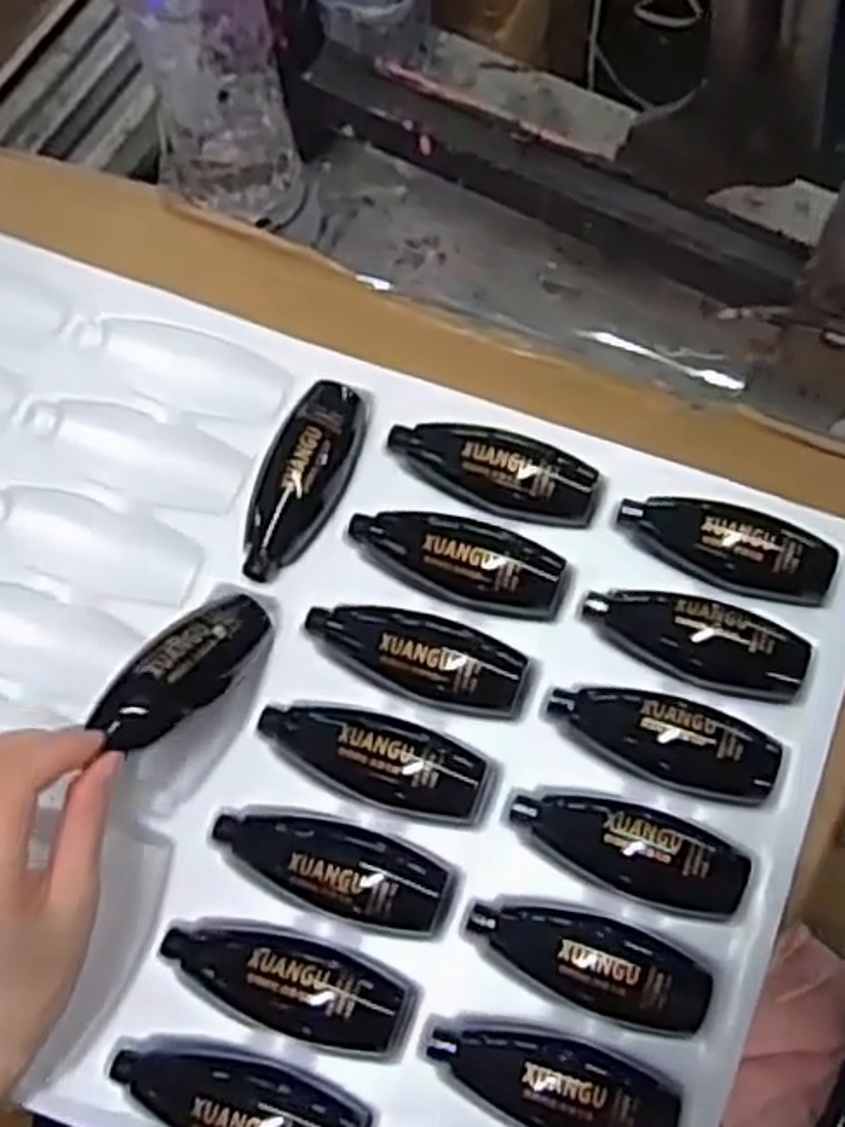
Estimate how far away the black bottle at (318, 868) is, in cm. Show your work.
Edge pixels: (213, 826), (449, 909)
True span: about 10.4 cm
Span in pixels = sqrt((449 - 213)^2 + (909 - 826)^2) = 250 px
Focal length: about 1030 px
Depth = focal length * true span / span in pixels = 1030 * 10.4 / 250 = 42.8 cm
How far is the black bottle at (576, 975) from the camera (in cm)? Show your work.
Edge pixels: (469, 915), (710, 1009)
True span: about 10.3 cm
Span in pixels = sqrt((710 - 469)^2 + (1009 - 915)^2) = 259 px
Depth = focal length * true span / span in pixels = 1030 * 10.3 / 259 = 41.0 cm
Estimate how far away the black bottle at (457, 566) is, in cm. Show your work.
Edge pixels: (349, 523), (565, 594)
True span: about 10.3 cm
Span in pixels = sqrt((565 - 349)^2 + (594 - 523)^2) = 227 px
Depth = focal length * true span / span in pixels = 1030 * 10.3 / 227 = 46.7 cm
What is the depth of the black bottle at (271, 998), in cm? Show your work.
Edge pixels: (164, 938), (404, 1031)
True span: about 10.3 cm
Span in pixels = sqrt((404 - 164)^2 + (1031 - 938)^2) = 257 px
Depth = focal length * true span / span in pixels = 1030 * 10.3 / 257 = 41.3 cm
